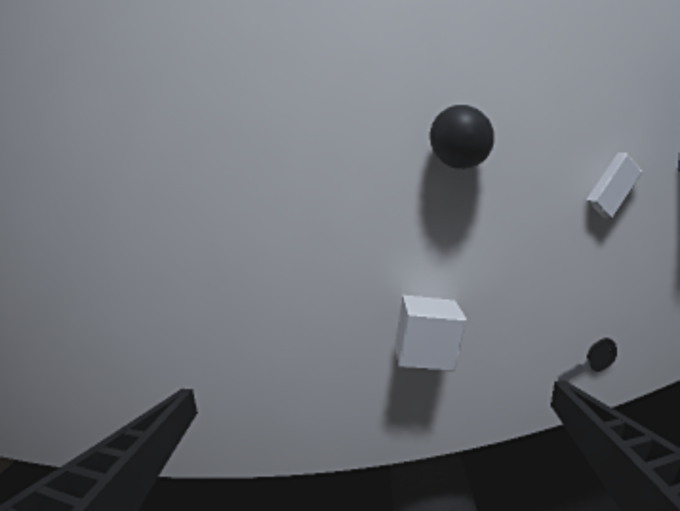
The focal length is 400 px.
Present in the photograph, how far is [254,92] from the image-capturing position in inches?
8.99

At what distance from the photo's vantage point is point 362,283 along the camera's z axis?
0.821 feet

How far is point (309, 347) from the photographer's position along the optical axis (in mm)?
262

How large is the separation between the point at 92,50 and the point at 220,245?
17.3cm

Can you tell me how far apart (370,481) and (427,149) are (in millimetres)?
650

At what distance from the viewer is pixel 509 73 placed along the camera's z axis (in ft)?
0.707

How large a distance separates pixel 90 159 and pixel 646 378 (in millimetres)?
460

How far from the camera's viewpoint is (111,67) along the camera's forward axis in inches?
9.00

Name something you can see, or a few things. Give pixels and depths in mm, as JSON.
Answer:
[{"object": "block", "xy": [614, 185], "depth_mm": 214}, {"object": "key", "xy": [595, 359], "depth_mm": 249}, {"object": "ball", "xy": [461, 136], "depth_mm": 193}, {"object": "cube", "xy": [429, 332], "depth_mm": 219}]

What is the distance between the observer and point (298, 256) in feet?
0.817

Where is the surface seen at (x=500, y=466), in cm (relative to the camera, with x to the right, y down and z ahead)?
(28.0, 38.1, 61.9)

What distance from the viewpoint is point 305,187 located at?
0.785 ft

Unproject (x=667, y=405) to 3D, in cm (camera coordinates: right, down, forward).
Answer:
(65.3, 31.1, 58.7)

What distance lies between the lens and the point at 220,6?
0.711 ft
